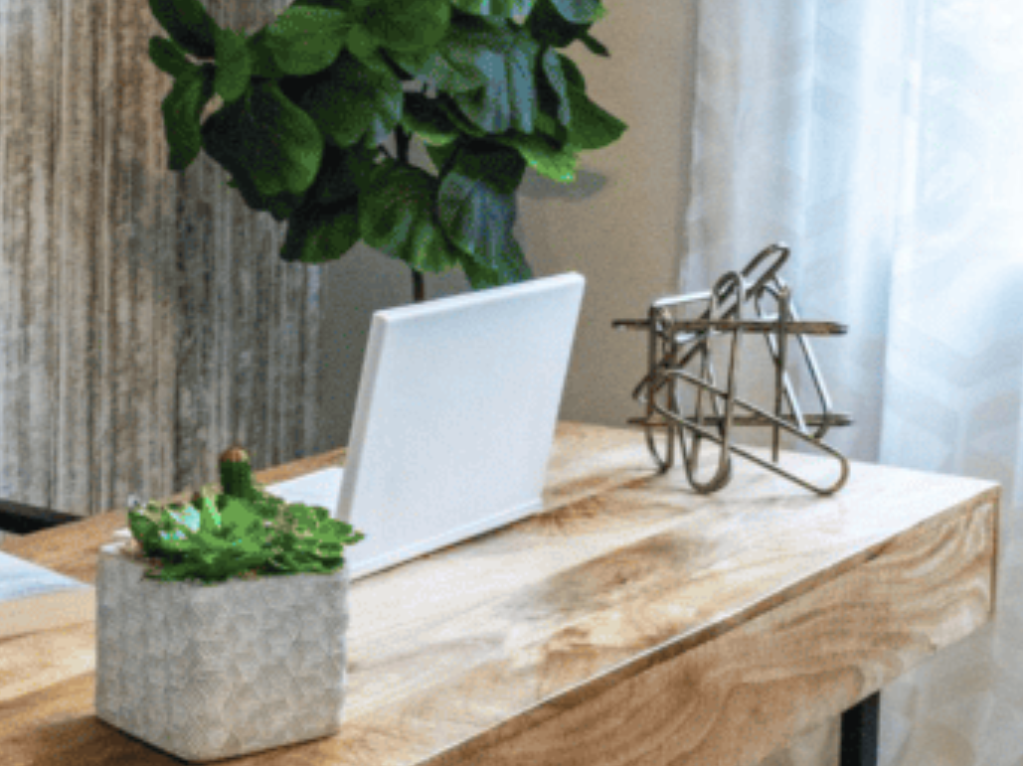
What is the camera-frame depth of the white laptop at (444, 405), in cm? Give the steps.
Opposite edges: (267, 488), (564, 383)
True size across the view ~ 29.1 cm
Apparent size = sqrt((564 - 267)**2 + (488 - 383)**2) = 315 px
Focal length ~ 2270 px
Distance from the camera = focal length * true size / apparent size = 2270 * 29.1 / 315 = 209.7 cm
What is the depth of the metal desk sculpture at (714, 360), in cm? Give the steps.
Opposite edges: (784, 245), (784, 480)
True size across the view ~ 26.1 cm
Apparent size = 480 - 245 = 235 px
Distance from the camera = focal length * true size / apparent size = 2270 * 26.1 / 235 = 252.1 cm
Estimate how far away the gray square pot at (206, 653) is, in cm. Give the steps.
Opposite edges: (95, 653), (346, 652)
True size across the view ~ 17.6 cm
Apparent size = sqrt((346 - 95)**2 + (653 - 652)**2) = 251 px
Distance from the camera = focal length * true size / apparent size = 2270 * 17.6 / 251 = 159.2 cm
